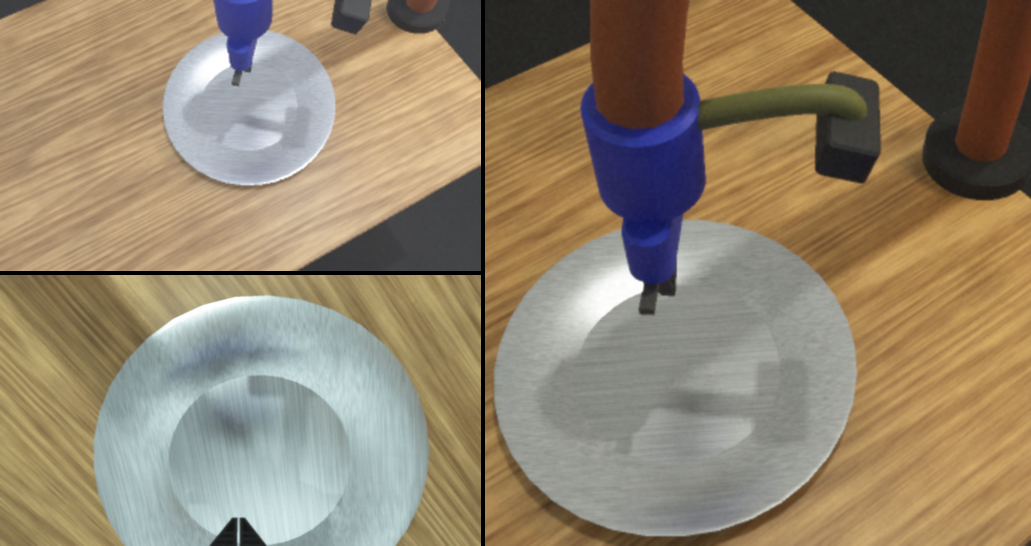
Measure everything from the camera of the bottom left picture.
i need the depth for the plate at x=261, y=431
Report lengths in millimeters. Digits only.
219
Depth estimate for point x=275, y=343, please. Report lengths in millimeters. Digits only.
198
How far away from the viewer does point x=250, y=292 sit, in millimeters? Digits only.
201
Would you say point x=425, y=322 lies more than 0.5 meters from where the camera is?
No
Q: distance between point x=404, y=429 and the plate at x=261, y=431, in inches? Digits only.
4.0
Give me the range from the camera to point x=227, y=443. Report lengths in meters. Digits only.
0.222
